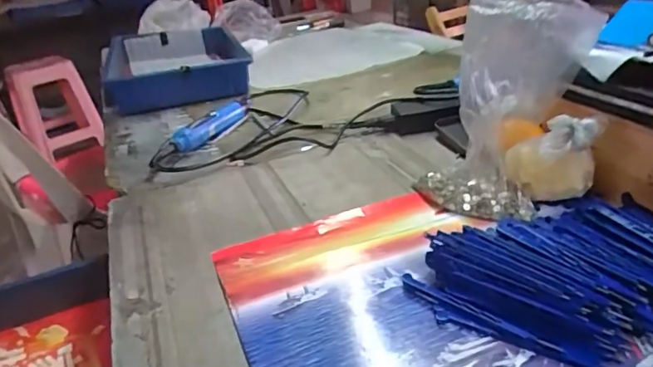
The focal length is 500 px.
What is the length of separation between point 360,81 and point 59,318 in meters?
0.688

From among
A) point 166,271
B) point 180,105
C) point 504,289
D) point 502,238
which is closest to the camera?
point 504,289

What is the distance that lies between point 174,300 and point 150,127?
0.536 m

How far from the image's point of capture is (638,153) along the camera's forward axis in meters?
0.477

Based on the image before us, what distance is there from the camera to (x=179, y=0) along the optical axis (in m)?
1.489

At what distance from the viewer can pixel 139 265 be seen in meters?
0.513

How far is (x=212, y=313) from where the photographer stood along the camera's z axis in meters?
0.445

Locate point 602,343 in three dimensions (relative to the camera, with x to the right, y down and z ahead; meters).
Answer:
(0.198, 0.115, 0.359)

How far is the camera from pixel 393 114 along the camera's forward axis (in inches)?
30.87

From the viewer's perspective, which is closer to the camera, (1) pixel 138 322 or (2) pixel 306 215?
(1) pixel 138 322

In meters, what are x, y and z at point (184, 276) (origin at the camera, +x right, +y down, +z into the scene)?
(-0.141, 0.092, 0.497)

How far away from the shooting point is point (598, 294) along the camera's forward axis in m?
0.375

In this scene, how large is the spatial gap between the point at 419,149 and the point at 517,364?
0.373 metres

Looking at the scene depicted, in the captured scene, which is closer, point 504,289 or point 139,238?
point 504,289

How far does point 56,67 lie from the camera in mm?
2435

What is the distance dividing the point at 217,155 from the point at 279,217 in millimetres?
214

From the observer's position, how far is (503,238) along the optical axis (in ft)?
1.467

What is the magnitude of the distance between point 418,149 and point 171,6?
1.122 metres

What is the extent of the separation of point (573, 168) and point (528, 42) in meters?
0.134

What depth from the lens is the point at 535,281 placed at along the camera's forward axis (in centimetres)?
39.2

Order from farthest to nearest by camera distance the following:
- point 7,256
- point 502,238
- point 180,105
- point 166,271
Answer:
point 7,256, point 180,105, point 166,271, point 502,238

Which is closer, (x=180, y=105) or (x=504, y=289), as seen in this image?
(x=504, y=289)

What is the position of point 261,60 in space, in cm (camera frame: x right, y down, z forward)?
(-16.9, -31.9, 129.3)
